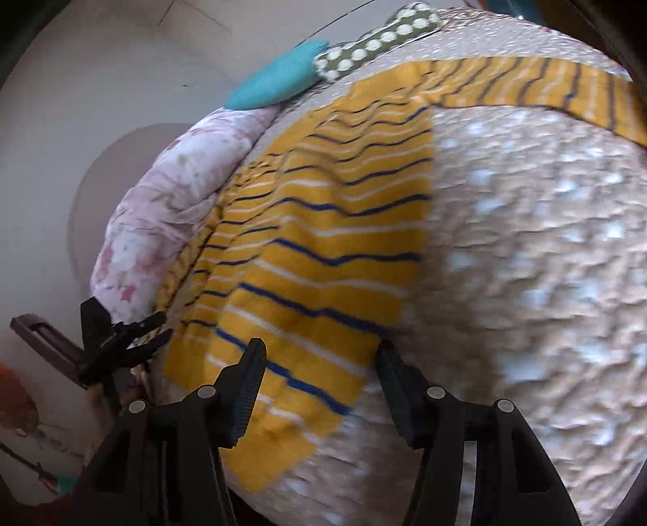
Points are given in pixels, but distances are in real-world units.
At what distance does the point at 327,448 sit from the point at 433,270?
4.12 inches

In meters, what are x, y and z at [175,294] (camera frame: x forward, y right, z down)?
(0.430, -0.281, 0.029)

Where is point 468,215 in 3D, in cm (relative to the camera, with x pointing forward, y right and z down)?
(11.4, 8.1, -3.5)

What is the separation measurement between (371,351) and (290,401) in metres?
0.051

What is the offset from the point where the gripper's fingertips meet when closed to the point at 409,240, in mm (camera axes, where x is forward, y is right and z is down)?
(4, 50, -58)

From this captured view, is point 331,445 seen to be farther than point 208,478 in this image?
Yes

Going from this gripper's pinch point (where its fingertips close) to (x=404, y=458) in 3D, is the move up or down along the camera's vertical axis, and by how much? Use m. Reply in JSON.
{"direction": "down", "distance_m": 0.042}

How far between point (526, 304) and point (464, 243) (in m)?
0.045

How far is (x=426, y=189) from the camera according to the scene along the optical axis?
14.1 cm

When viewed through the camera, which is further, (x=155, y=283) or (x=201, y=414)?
(x=155, y=283)

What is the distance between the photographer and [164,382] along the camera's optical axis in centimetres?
27.2

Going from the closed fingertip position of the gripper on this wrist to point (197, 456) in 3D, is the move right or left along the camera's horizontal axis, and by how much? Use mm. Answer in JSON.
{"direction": "left", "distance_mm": 31}

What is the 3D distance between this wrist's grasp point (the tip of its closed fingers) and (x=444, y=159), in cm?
14.7

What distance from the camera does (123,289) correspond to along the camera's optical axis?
495 millimetres

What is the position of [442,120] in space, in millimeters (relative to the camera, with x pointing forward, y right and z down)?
(160, 104, -133)

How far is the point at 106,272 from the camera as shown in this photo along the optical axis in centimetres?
47.7

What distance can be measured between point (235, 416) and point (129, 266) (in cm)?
63.9

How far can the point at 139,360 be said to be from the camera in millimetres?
281

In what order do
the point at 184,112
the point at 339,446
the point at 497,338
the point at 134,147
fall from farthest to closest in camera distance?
the point at 184,112 → the point at 134,147 → the point at 339,446 → the point at 497,338

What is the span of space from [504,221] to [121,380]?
440mm

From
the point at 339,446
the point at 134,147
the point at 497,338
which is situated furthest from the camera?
the point at 134,147

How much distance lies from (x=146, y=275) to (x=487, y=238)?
69.1 centimetres

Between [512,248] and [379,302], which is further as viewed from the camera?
[379,302]

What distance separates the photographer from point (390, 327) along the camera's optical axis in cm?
11.9

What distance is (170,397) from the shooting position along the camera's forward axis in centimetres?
24.2

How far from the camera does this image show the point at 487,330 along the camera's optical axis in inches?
3.42

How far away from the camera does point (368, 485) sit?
84 millimetres
